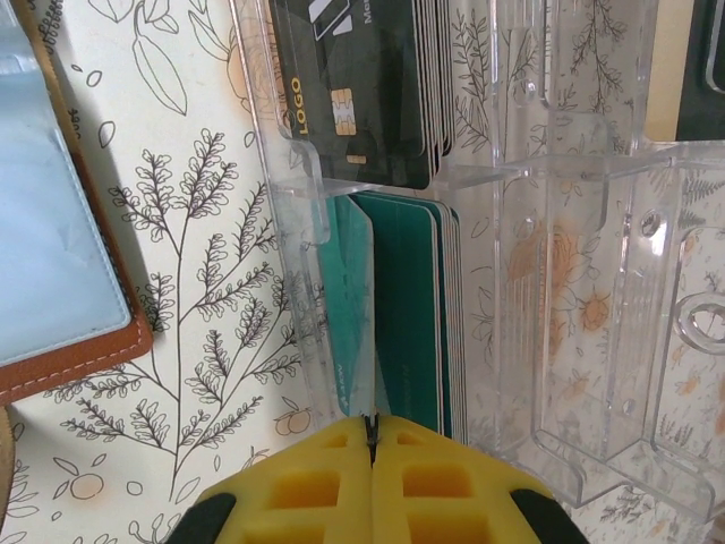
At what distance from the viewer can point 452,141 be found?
9.7 centimetres

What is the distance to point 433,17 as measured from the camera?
0.279 ft

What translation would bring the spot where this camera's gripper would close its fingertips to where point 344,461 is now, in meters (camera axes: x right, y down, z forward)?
(-0.005, -0.004, -0.021)

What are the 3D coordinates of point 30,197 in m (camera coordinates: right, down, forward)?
(-0.077, -0.017, 0.101)

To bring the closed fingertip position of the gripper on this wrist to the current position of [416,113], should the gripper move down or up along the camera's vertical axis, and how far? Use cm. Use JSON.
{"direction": "up", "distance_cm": 6.8}

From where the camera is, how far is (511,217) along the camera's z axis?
0.19m

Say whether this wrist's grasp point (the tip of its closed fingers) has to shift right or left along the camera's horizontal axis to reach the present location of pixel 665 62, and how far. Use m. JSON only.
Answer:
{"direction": "right", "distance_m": 0.066}

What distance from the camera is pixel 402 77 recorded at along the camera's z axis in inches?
3.56

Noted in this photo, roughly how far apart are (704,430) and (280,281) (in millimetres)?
381

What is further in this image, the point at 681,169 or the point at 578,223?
the point at 681,169

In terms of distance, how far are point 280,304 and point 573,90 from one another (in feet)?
0.49

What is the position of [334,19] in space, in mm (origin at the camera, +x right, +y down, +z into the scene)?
(-7, -56, 98)

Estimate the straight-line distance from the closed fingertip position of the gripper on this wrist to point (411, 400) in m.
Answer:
0.04

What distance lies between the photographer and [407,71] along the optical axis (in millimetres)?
89

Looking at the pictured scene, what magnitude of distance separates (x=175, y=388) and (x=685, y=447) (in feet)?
1.26

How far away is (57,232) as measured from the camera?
105mm

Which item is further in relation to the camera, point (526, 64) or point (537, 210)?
point (537, 210)

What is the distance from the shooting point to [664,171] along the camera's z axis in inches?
8.98

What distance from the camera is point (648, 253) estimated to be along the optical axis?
243mm

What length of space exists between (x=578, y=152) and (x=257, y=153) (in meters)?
0.14

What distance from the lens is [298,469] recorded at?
7.2cm

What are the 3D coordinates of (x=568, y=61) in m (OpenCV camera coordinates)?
(0.082, -0.085, 0.177)

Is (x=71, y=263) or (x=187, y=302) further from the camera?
(x=187, y=302)

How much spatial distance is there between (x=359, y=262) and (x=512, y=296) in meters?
0.11

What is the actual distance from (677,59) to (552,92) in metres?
0.09

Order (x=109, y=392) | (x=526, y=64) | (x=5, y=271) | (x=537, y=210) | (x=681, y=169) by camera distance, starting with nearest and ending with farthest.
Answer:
1. (x=5, y=271)
2. (x=109, y=392)
3. (x=526, y=64)
4. (x=537, y=210)
5. (x=681, y=169)

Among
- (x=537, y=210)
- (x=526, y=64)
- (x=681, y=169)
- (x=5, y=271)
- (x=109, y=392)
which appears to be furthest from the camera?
(x=681, y=169)
